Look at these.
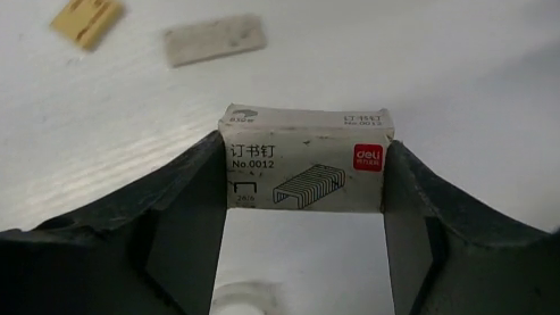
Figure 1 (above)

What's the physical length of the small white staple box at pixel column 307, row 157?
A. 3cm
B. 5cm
B

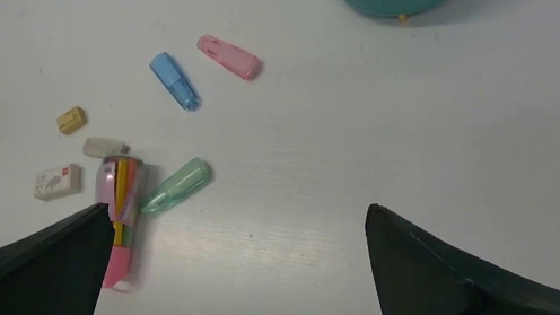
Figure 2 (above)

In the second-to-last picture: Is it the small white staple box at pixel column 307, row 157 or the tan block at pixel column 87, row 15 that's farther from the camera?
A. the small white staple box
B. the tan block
B

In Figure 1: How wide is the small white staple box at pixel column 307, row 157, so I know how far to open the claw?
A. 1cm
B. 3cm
B

